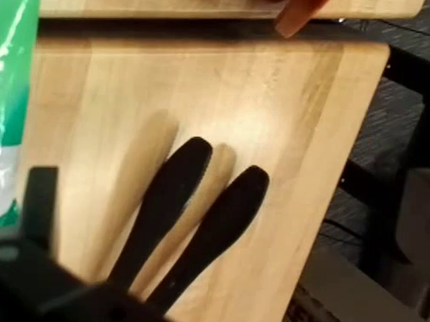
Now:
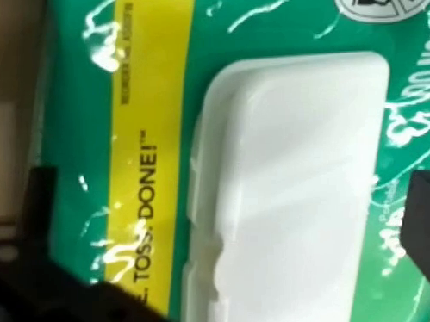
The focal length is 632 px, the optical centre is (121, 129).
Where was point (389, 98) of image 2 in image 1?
out of view
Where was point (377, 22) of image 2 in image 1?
out of view
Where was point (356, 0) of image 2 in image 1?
out of view
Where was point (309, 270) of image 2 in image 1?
out of view
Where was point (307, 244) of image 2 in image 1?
out of view
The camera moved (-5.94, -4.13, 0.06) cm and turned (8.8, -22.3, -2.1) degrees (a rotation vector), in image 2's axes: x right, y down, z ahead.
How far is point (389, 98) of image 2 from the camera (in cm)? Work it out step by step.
Same point in image 1: out of view, so can't triangulate
Estimated depth ~ 19.3 cm
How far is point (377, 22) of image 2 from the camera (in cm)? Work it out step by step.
Same point in image 1: out of view, so can't triangulate
Estimated depth ~ 18.2 cm
